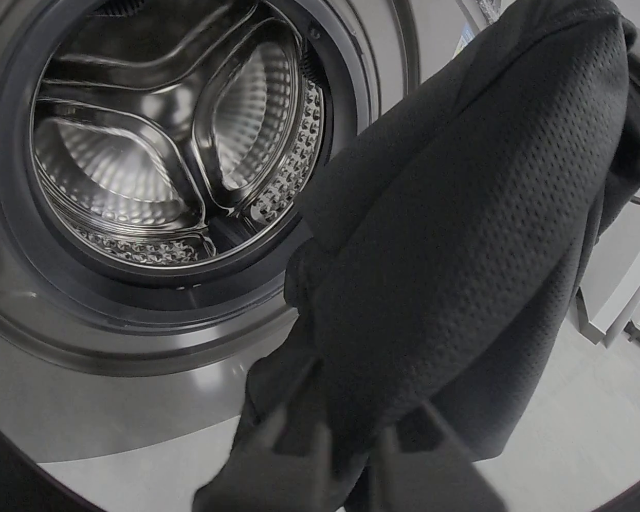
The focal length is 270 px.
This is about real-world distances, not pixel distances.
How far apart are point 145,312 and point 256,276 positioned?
0.443 feet

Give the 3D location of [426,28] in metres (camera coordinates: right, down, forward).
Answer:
(0.118, -0.254, 0.219)

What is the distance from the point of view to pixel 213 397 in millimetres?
402

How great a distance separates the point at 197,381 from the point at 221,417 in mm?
172

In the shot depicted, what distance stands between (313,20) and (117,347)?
1.173ft

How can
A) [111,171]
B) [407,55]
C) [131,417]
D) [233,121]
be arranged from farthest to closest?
[233,121] → [111,171] → [131,417] → [407,55]

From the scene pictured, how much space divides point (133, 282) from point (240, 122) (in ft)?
1.183

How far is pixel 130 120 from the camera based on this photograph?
35.6cm

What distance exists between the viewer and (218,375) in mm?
373

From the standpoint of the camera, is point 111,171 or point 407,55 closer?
point 407,55

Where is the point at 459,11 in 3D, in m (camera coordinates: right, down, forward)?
(0.173, -0.303, 0.221)

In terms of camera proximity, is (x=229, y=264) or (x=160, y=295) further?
(x=229, y=264)

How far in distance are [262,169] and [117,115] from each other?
29.8 centimetres

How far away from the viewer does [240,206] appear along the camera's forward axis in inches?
22.41

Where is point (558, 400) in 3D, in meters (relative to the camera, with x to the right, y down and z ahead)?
(0.871, 0.591, 0.736)

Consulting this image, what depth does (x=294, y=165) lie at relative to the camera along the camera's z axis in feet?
1.621

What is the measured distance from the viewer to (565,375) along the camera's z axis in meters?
0.868

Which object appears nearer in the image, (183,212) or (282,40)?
(282,40)

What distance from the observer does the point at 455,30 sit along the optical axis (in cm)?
24.0

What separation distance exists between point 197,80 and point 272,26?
0.158 m

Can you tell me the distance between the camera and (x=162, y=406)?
33.9 centimetres

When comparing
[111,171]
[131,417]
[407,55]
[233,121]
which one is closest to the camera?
[407,55]

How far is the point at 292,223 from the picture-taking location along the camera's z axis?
1.205 feet
